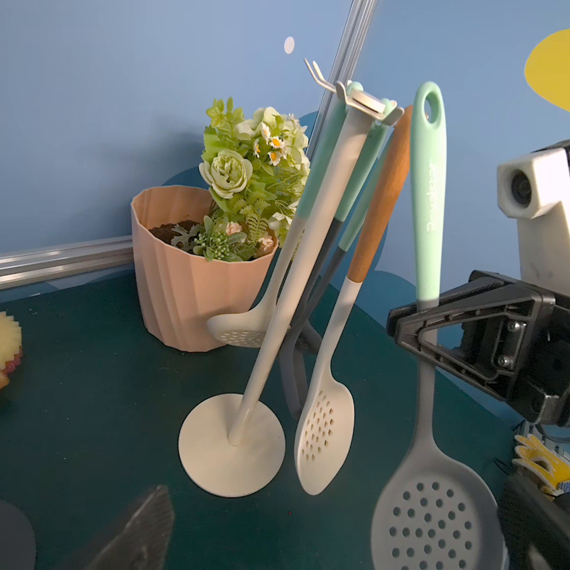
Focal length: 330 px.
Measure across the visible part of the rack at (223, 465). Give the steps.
Actual size ~ 41.0 cm
Edge pixels: (217, 495), (353, 89)
Apparent size = sqrt((353 - 217)**2 + (495 - 89)**2) = 428 px
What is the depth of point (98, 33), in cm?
37.3
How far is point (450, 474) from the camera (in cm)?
24.9
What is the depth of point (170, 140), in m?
0.507
